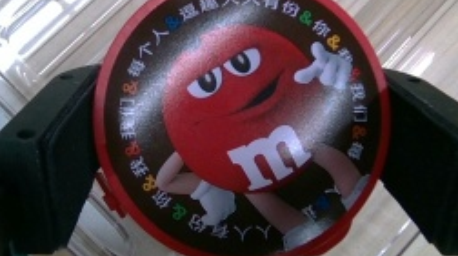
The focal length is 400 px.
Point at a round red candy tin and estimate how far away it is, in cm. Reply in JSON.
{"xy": [242, 97], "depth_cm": 7.2}
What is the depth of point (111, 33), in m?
0.165
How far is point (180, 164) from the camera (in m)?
0.071
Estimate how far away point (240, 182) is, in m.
0.071
